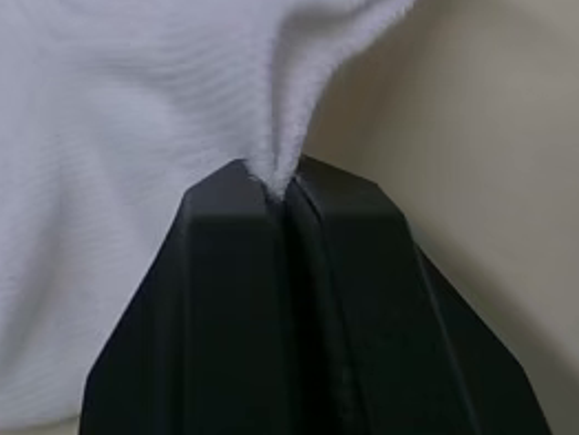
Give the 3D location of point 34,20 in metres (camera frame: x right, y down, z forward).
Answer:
(-0.040, -0.030, 0.129)

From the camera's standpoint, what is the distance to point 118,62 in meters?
0.116

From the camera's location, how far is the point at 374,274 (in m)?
0.072

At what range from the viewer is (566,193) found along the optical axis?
0.362ft

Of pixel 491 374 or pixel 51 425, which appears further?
pixel 51 425

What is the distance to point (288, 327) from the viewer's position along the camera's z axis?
0.222 ft

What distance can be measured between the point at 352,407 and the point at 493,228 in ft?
0.172

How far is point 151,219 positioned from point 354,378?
53 millimetres

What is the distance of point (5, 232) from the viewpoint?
4.69 inches

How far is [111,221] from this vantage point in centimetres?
11.5

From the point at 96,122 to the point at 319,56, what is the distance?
0.033m

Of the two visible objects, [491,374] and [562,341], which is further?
[562,341]

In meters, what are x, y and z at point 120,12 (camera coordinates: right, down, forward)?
(-0.024, -0.029, 0.119)

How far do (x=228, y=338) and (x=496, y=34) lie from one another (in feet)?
0.220

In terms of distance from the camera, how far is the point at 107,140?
11.6 cm

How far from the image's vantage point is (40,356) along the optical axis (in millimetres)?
116

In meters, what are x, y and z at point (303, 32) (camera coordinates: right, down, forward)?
(0.002, -0.023, 0.107)

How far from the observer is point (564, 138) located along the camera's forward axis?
11.2 centimetres
